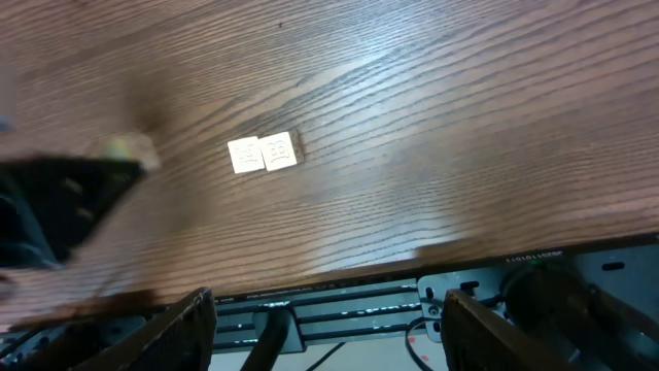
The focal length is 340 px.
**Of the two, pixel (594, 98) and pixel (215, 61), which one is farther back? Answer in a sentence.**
In this photo, of pixel (594, 98) and pixel (215, 61), the more distant one is pixel (215, 61).

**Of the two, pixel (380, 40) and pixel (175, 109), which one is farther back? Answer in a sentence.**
In this photo, of pixel (380, 40) and pixel (175, 109), the more distant one is pixel (175, 109).

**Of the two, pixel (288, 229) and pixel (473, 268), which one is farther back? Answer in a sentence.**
In this photo, of pixel (288, 229) and pixel (473, 268), the more distant one is pixel (288, 229).

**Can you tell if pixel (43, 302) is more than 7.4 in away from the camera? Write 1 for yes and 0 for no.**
1

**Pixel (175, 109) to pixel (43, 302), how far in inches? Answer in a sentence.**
Between pixel (175, 109) and pixel (43, 302), the distance is 13.3 in.

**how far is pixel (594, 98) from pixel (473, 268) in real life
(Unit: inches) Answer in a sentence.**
The straight-line distance between pixel (473, 268) and pixel (594, 98) is 6.7 in.

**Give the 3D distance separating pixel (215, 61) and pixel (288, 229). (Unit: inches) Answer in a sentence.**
The estimated distance from pixel (288, 229) to pixel (215, 61) is 7.2 in.

